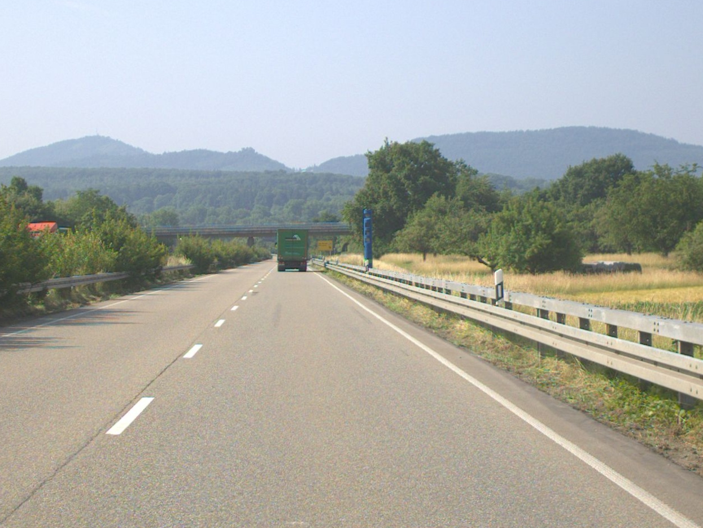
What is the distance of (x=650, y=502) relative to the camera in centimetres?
1226

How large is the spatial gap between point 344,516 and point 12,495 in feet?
7.28

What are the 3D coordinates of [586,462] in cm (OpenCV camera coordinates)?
(177, 149, 1462)

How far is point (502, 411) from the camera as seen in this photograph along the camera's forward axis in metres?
19.2

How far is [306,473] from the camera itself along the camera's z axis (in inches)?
537

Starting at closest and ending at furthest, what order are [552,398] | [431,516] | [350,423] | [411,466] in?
1. [431,516]
2. [411,466]
3. [350,423]
4. [552,398]

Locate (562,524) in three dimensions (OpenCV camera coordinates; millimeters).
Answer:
(1225, 1502, 11252)

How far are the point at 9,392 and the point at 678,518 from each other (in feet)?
36.0

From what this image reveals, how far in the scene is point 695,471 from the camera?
47.9 feet

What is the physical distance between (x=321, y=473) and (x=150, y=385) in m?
8.77

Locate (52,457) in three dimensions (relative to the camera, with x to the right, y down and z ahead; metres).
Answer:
(-2.22, 1.43, 14.37)

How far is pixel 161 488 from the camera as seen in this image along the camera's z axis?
12716mm

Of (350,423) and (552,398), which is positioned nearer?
(350,423)

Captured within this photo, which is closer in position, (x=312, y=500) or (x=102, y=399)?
(x=312, y=500)

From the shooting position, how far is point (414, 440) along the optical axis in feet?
53.2

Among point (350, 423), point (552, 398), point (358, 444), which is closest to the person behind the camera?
point (358, 444)

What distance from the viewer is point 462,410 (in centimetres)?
1921

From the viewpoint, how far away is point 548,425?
1767cm

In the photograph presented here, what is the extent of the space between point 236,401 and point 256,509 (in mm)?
8461

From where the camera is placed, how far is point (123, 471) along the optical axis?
1354 centimetres

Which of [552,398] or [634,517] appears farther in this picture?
[552,398]

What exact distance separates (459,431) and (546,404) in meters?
3.38

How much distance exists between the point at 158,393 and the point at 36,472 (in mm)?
7532
